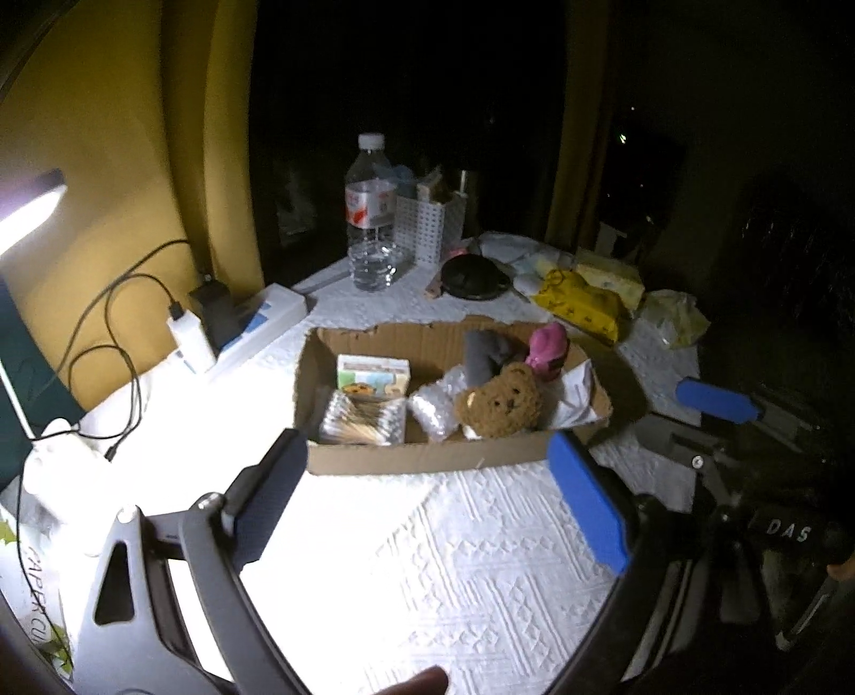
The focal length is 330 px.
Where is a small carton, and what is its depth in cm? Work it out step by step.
Pixel: (373, 377)
Opposite edges: (336, 374), (409, 379)
Size in the image = sqrt((409 - 336)^2 + (379 - 374)^2) = 73 px
True size: about 6.6 cm
Depth = focal length * true size / size in the image = 330 * 6.6 / 73 = 29.8 cm
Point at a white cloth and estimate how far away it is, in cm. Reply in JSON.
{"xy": [575, 396], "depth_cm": 27.7}
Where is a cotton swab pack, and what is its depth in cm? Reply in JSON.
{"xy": [364, 423], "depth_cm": 26.3}
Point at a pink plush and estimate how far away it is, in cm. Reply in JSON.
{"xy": [548, 345], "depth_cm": 30.1}
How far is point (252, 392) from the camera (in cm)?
31.5
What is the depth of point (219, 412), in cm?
28.9
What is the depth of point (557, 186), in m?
0.750
